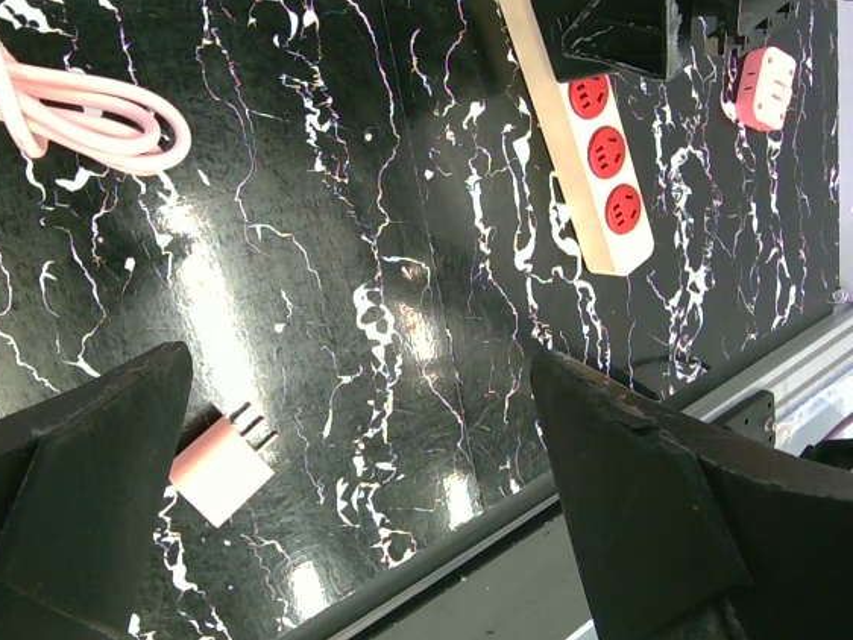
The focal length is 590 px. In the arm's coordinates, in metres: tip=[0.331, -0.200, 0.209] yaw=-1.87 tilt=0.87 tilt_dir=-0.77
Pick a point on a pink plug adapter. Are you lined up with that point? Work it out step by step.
Pink plug adapter: pixel (220, 469)
Going straight down, the gripper lands at: (190, 281)
Error right in the picture ≈ 0.009 m
Error up in the picture ≈ -0.099 m
Picture right, in the arm's axes = (cos(yaw), sin(yaw)) = (cos(-1.87), sin(-1.87)) = (-0.295, -0.956)
Picture up, in the arm's axes = (-sin(yaw), cos(yaw)) = (0.956, -0.295)
Move = error right × picture right + error up × picture up = 0.009 × (-0.295, -0.956) + (-0.099) × (0.956, -0.295) = (-0.097, 0.021) m
Target = tip + move = (0.331, -0.200) + (-0.097, 0.021) = (0.234, -0.179) m
Distance to move = √((-0.097)² + 0.021²) = 0.099 m
Lined up (within 0.02 m)? 0.099 ≥ 0.02, so no
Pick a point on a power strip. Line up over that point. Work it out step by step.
Power strip: pixel (577, 112)
Going straight down, the gripper lands at: (190, 281)
Error right in the picture ≈ 0.247 m
Error up in the picture ≈ 0.108 m
Picture right, in the arm's axes = (cos(yaw), sin(yaw)) = (cos(-1.87), sin(-1.87)) = (-0.295, -0.956)
Picture up, in the arm's axes = (-sin(yaw), cos(yaw)) = (0.956, -0.295)
Move = error right × picture right + error up × picture up = 0.247 × (-0.295, -0.956) + 0.108 × (0.956, -0.295) = (0.030, -0.268) m
Target = tip + move = (0.331, -0.200) + (0.030, -0.268) = (0.361, -0.468) m
Distance to move = √(0.030² + (-0.268)²) = 0.270 m
Lined up to begin with (within 0.02 m)? 0.270 ≥ 0.02, so no
